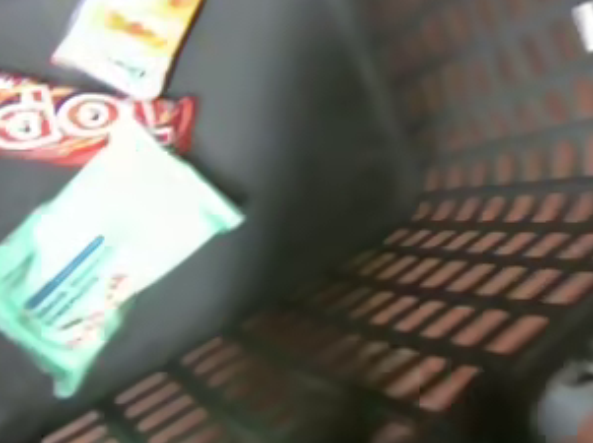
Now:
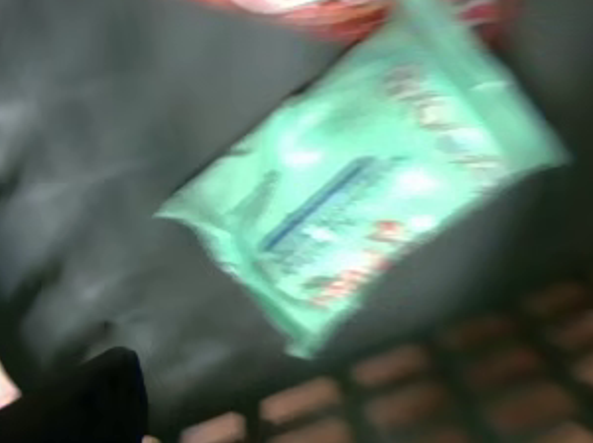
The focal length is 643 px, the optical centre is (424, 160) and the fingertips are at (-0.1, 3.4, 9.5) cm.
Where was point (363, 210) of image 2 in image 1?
[103, 270]
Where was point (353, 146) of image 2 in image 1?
[92, 228]
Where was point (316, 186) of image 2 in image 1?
[67, 258]
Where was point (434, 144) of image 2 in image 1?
[150, 219]
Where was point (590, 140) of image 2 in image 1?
[268, 208]
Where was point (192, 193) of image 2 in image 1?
out of view
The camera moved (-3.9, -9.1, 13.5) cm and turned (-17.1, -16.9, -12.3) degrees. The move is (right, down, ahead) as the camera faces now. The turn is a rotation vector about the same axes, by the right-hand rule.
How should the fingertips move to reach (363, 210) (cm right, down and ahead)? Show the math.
Same point in image 1: (103, 270)
Lens distortion: small
Without the rotation = (103, 270) rotated by (17.1, 16.9, 12.3) degrees = (319, 30)
Shift in y = 30 - 210 = -180 px
Pixels from centre = 30 - 160 = -130 px
Depth = (focal length * move down - pixels from centre * move ahead) / shift = (643 * (-9.1) - (-130) * 13.5) / (-180) = (-5851.3 - (-1755)) / (-180) = -4096.3 / (-180) = 22.8 cm
Right of the camera = (x - centre x) * depth / focal length = (363 - 424) * 22.8 / 643 = -2.2 cm
Down from the camera = (y - centre y) * depth / focal length = (210 - 160) * 22.8 / 643 = 1.8 cm
From the fingertips = (right, down, depth) - fingertips = (-2.2, 1.8, 22.8) - (-0.1, 3.4, 9.5) = (-2.1, -1.6, 13.3) cm
Between the fingers? no
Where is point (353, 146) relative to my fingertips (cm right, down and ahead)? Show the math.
Same point in image 1: (92, 228)
Lens distortion: small
Without the rotation = (92, 228) rotated by (17.1, 16.9, 12.3) degrees = (314, -11)
Shift in y = -11 - 146 = -157 px
Pixels from centre = -11 - 160 = -171 px
Depth = (focal length * move down - pixels from centre * move ahead) / shift = (643 * (-9.1) - (-171) * 13.5) / (-157) = (-5851.3 - (-2308.5)) / (-157) = -3542.8 / (-157) = 22.6 cm
Right of the camera = (x - centre x) * depth / focal length = (353 - 424) * 22.6 / 643 = -2.5 cm
Down from the camera = (y - centre y) * depth / focal length = (146 - 160) * 22.6 / 643 = -0.5 cm
From the fingertips = (right, down, depth) - fingertips = (-2.5, -0.5, 22.6) - (-0.1, 3.4, 9.5) = (-2.4, -3.9, 13.1) cm
Between the fingers? no
